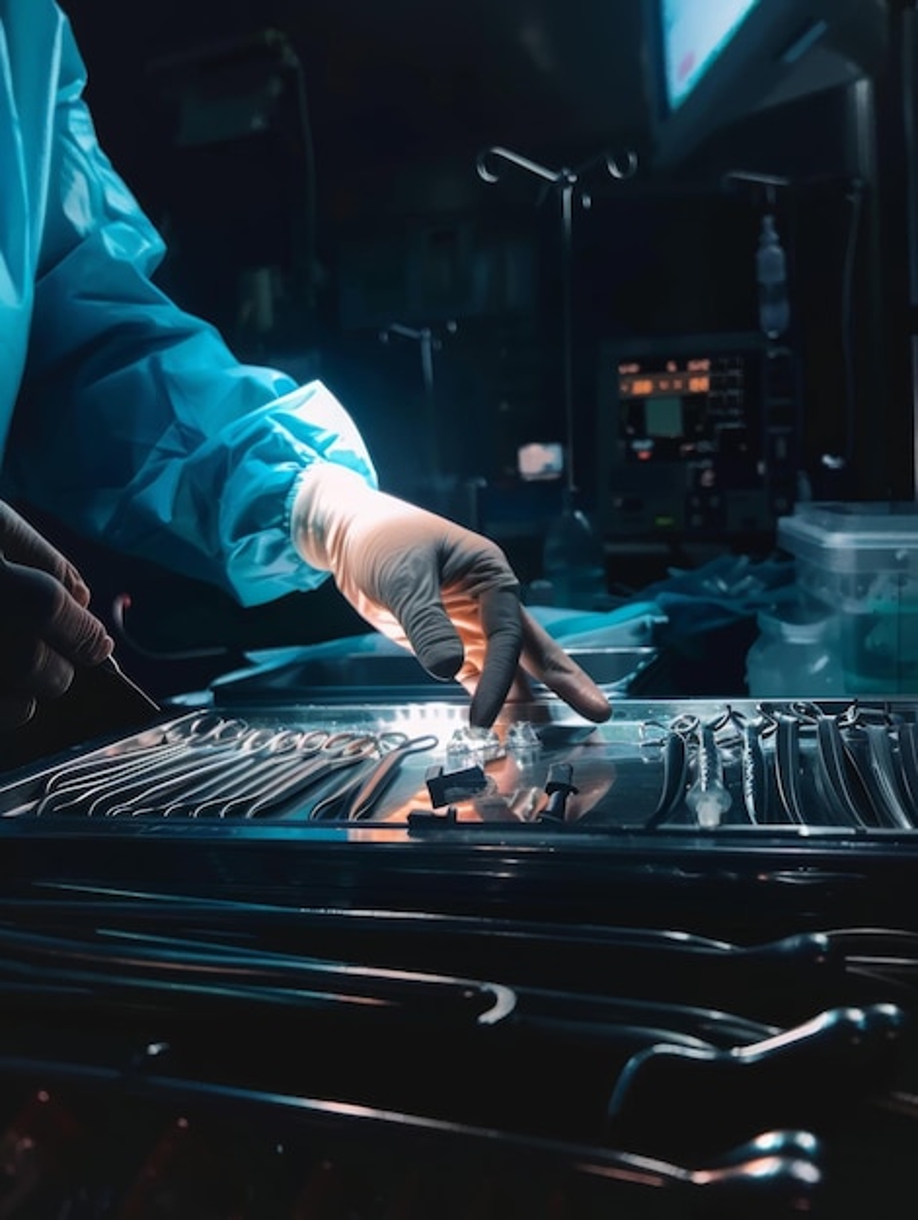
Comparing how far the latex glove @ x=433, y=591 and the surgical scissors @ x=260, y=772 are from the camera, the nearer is the surgical scissors.
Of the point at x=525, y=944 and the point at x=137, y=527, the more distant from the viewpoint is the point at x=137, y=527.
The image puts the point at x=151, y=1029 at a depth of 57.8 cm.
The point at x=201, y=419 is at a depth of 98.4 cm.
